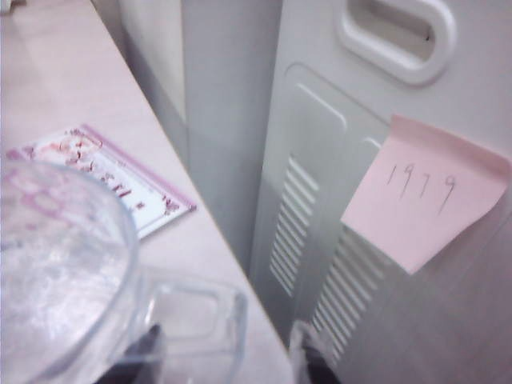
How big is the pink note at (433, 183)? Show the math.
True size ~ 7.0 cm
Opposite edges: (394, 260), (457, 137)
Size in the image = sqrt((457 - 394)**2 + (260 - 137)**2) = 138 px
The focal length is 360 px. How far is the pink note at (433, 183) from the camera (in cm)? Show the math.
Depth = focal length * true size / size in the image = 360 * 7.0 / 138 = 18.3 cm
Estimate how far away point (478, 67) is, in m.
0.164
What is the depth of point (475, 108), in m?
0.170
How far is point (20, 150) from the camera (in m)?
0.259
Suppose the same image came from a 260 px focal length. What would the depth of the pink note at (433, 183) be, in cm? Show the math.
Depth = focal length * true size / size in the image = 260 * 7.0 / 138 = 13.2 cm
